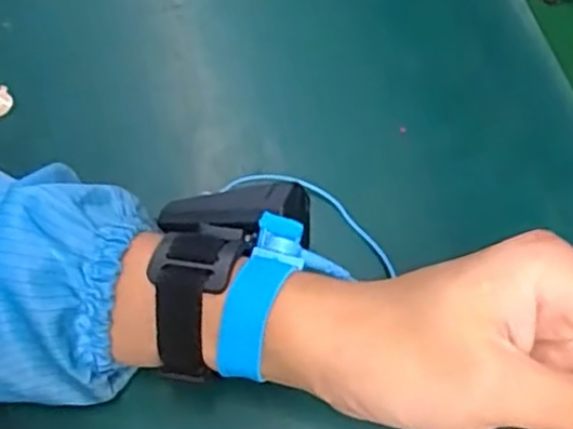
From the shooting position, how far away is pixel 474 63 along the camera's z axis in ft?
1.412

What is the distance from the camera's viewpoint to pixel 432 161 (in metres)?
0.408

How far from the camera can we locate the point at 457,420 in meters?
0.244

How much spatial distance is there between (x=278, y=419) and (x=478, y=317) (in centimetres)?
13.5

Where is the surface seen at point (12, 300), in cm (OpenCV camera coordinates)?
(-11.1, 3.5, 29.2)

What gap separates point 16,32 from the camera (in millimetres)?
461

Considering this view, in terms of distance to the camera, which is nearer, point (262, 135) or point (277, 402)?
point (277, 402)

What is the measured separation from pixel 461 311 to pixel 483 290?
0.011 meters

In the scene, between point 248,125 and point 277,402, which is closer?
point 277,402

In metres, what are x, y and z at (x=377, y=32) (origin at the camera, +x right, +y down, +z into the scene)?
(0.056, -0.111, 0.452)

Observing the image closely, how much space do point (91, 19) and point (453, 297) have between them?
317 millimetres

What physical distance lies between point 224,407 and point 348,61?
8.66 inches

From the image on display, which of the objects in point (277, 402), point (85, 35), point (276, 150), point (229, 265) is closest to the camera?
point (229, 265)

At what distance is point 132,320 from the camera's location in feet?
1.010

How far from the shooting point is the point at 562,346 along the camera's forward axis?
0.268 meters

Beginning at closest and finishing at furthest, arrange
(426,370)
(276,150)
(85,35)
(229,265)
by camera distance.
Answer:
(426,370) < (229,265) < (276,150) < (85,35)

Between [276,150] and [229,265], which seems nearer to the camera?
[229,265]

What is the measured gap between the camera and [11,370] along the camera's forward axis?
1.022 feet

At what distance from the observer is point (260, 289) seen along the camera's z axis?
0.289 m

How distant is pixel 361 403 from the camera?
263mm

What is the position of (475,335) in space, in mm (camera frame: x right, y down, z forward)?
(65, 42, 247)

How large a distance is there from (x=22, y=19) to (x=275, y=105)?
0.175 m

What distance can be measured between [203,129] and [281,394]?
16.0cm
